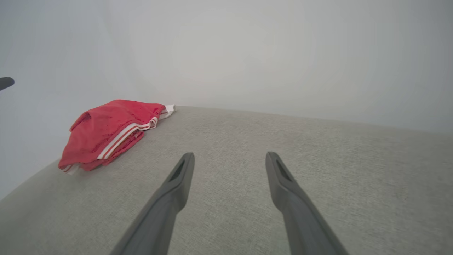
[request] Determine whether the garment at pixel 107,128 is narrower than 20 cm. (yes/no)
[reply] Yes
